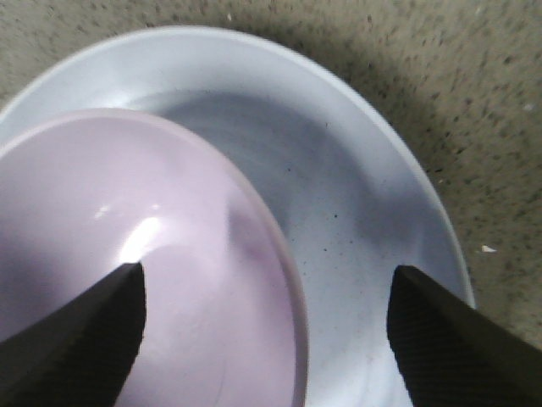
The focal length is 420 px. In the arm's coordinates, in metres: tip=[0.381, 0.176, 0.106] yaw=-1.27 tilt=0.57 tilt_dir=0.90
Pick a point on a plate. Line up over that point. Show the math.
Plate: pixel (358, 211)
Going straight down, the gripper lands at: (274, 294)
Error right in the picture ≈ 0.022 m
Error up in the picture ≈ 0.026 m
Picture right, in the arm's axes = (cos(yaw), sin(yaw)) = (cos(-1.27), sin(-1.27)) = (0.296, -0.955)
Picture up, in the arm's axes = (-sin(yaw), cos(yaw)) = (0.955, 0.296)
Move = error right × picture right + error up × picture up = 0.022 × (0.296, -0.955) + 0.026 × (0.955, 0.296) = (0.031, -0.013) m
Goal = tip + move = (0.381, 0.176) + (0.031, -0.013) = (0.412, 0.163) m
Length of the move = √(0.031² + (-0.013)²) = 0.034 m
Lined up already (within 0.02 m)? 0.034 ≥ 0.02, so no
